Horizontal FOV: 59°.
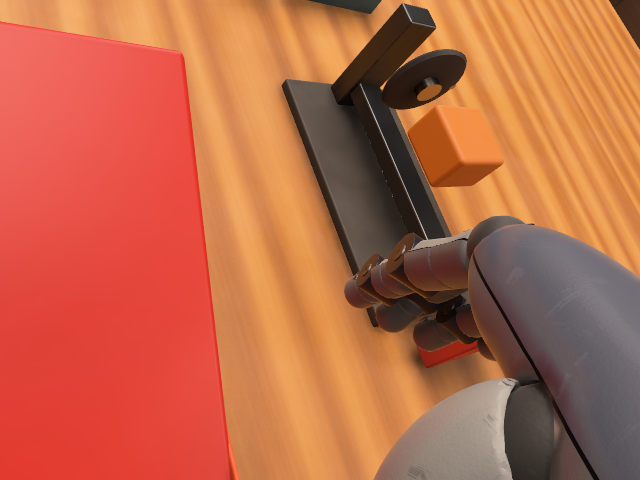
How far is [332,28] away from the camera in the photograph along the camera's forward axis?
56.6cm

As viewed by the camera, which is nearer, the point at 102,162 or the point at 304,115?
the point at 102,162

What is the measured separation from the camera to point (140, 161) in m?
0.26

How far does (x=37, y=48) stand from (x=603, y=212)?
66.0 cm

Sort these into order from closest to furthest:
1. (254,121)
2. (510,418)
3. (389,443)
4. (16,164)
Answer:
(510,418)
(16,164)
(389,443)
(254,121)

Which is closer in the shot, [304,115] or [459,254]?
[459,254]

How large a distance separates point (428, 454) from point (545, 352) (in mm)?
26

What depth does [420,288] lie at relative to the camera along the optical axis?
0.18m

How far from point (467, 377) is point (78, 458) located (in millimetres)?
309

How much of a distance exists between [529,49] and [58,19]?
0.64 metres

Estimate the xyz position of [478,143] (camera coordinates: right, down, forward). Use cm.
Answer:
(11.3, -6.9, 40.6)

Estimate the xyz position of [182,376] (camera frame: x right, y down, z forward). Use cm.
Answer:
(-6.2, 6.2, 25.9)

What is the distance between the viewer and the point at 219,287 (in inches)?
14.43

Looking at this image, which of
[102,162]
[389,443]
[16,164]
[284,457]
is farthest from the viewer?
[389,443]

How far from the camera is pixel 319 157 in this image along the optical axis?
1.500 ft

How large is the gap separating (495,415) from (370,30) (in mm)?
569

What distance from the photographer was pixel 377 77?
479 mm

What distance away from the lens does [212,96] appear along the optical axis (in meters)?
0.44

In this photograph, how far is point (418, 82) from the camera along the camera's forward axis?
430mm

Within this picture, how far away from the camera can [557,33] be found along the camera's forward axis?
2.934 feet

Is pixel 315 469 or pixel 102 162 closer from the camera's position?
pixel 102 162

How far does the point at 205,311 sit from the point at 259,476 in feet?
0.38

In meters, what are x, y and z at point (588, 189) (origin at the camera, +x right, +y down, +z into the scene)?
(0.335, -0.063, 0.711)
